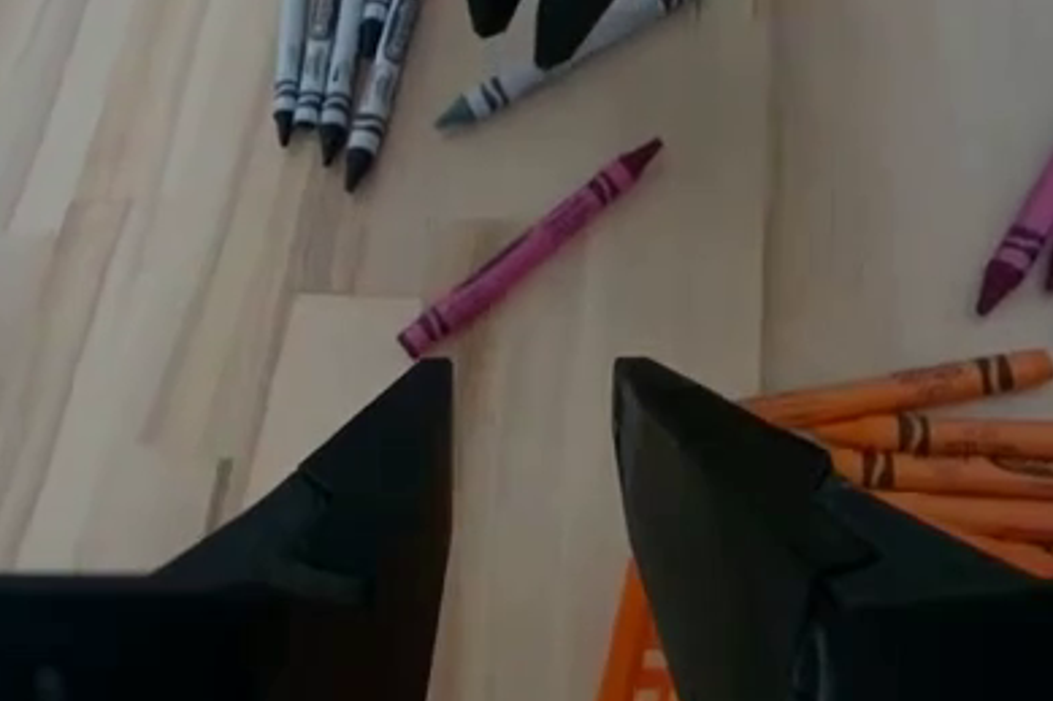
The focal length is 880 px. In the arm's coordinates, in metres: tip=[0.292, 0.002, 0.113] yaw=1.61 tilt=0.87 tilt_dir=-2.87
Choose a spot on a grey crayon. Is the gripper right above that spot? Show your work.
Grey crayon: at (645, 4)
Where the gripper would land: (642, 554)
Gap right in the picture ~ 0.018 m
Gap up in the picture ~ 0.157 m
Picture right, in the arm's axes = (cos(yaw), sin(yaw)) = (cos(1.61), sin(1.61)) = (-0.039, 0.999)
Picture up, in the arm's axes = (-sin(yaw), cos(yaw)) = (-0.999, -0.039)
Move = gap right * picture right + gap up * picture up = 0.018 * (-0.039, 0.999) + 0.157 * (-0.999, -0.039) = (-0.158, 0.012) m
Goal = tip + move = (0.292, 0.002) + (-0.158, 0.012) = (0.134, 0.014) m
Distance to move = sqrt((-0.158)**2 + 0.012**2) = 0.158 m
Lined up (within 0.02 m)? 0.158 >= 0.02, so no
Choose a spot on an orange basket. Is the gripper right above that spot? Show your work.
Orange basket: at (640, 661)
Where the gripper would land: (642, 554)
Gap right in the picture ~ -0.002 m
Gap up in the picture ~ -0.023 m
Picture right, in the arm's axes = (cos(yaw), sin(yaw)) = (cos(1.61), sin(1.61)) = (-0.039, 0.999)
Picture up, in the arm's axes = (-sin(yaw), cos(yaw)) = (-0.999, -0.039)
Move = gap right * picture right + gap up * picture up = -0.002 * (-0.039, 0.999) + (-0.023) * (-0.999, -0.039) = (0.023, -0.001) m
Goal = tip + move = (0.292, 0.002) + (0.023, -0.001) = (0.315, 0.001) m
Distance to move = sqrt(0.023**2 + (-0.001)**2) = 0.023 m
Lined up (within 0.02 m)? 0.023 >= 0.02, so no
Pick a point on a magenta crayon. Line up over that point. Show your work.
Magenta crayon: at (580, 207)
Where the gripper would land: (642, 554)
Gap right in the picture ~ -0.006 m
Gap up in the picture ~ 0.090 m
Picture right, in the arm's axes = (cos(yaw), sin(yaw)) = (cos(1.61), sin(1.61)) = (-0.039, 0.999)
Picture up, in the arm's axes = (-sin(yaw), cos(yaw)) = (-0.999, -0.039)
Move = gap right * picture right + gap up * picture up = -0.006 * (-0.039, 0.999) + 0.090 * (-0.999, -0.039) = (-0.090, -0.010) m
Goal = tip + move = (0.292, 0.002) + (-0.090, -0.010) = (0.202, -0.008) m
Distance to move = sqrt((-0.090)**2 + (-0.010)**2) = 0.091 m
Lined up already (within 0.02 m)? 0.091 >= 0.02, so no
